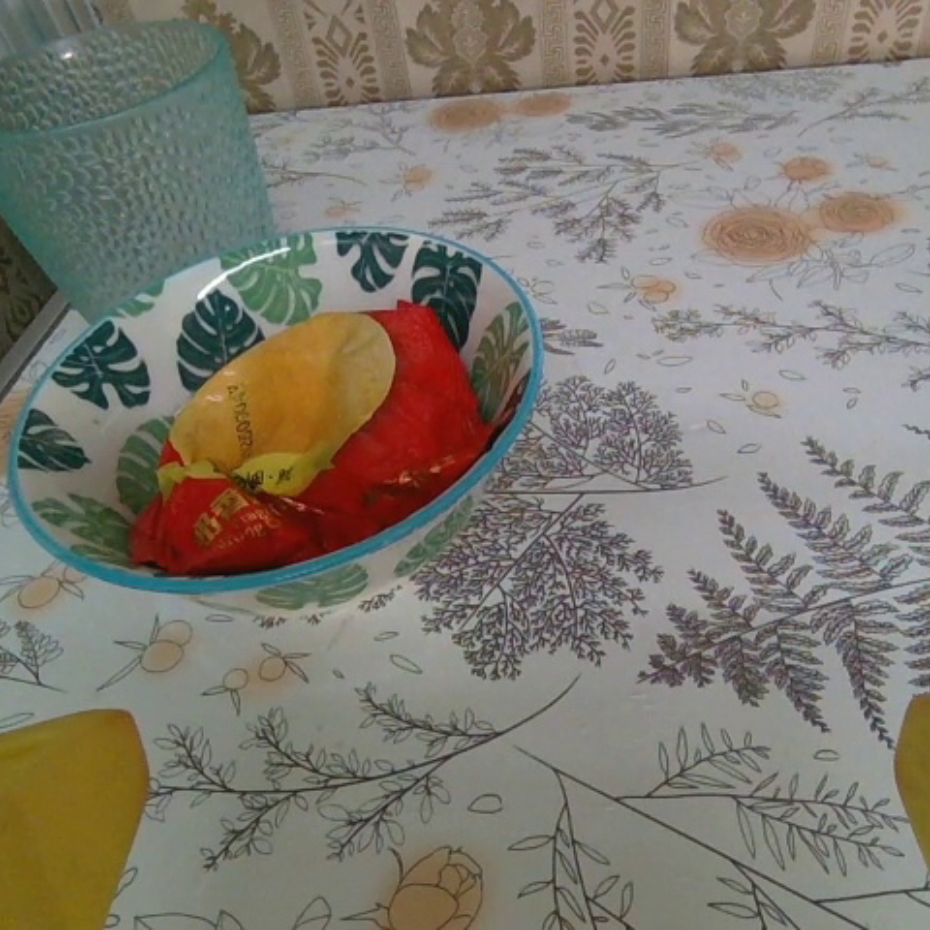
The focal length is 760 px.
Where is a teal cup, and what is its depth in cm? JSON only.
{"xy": [107, 144], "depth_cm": 18.7}
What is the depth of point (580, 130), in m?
0.37
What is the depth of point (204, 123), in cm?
19.9
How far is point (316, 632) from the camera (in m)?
0.19
